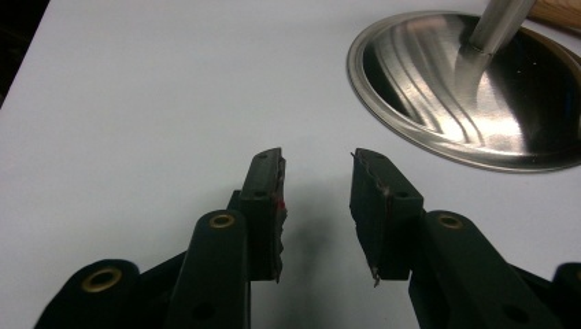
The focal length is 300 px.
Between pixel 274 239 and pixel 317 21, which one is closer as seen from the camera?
pixel 274 239

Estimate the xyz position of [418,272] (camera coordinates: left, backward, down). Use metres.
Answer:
(-0.029, -0.068, 0.025)

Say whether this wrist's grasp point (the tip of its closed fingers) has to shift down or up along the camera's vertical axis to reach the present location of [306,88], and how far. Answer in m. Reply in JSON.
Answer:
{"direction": "up", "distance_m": 0.047}

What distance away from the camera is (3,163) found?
0.143m

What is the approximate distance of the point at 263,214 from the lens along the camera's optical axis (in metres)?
0.073

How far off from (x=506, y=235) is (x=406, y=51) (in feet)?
0.407

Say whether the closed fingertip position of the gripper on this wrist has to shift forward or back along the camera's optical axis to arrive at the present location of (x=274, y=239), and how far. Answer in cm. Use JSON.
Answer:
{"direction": "back", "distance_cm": 3.6}

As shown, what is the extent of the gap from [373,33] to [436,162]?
0.110 meters

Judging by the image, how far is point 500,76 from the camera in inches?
6.90

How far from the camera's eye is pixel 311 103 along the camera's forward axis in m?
0.168

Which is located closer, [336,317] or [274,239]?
[274,239]

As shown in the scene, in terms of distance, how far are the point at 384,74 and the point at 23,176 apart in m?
0.195

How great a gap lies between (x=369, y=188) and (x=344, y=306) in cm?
4.9

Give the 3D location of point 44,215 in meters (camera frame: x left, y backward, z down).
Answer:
(0.106, -0.127, 0.022)

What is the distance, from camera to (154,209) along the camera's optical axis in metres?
0.129

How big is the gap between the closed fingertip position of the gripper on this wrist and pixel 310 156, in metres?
0.034

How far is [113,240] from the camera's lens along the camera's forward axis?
120mm

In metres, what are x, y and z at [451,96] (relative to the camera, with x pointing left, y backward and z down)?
(-0.090, -0.166, -0.038)

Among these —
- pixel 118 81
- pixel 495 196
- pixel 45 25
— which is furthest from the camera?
pixel 45 25

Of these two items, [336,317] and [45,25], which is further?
[45,25]

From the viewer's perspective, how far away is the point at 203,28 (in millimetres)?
217

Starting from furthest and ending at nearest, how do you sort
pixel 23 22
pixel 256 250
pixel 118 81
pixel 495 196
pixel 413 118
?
1. pixel 23 22
2. pixel 118 81
3. pixel 413 118
4. pixel 495 196
5. pixel 256 250

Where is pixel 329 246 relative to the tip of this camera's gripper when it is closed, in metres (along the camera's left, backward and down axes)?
(-0.006, -0.007, 0.030)

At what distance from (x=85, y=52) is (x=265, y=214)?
0.665 feet

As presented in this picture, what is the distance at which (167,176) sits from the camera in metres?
0.139

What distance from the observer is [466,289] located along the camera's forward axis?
0.158ft

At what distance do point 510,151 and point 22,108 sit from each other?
0.855 ft
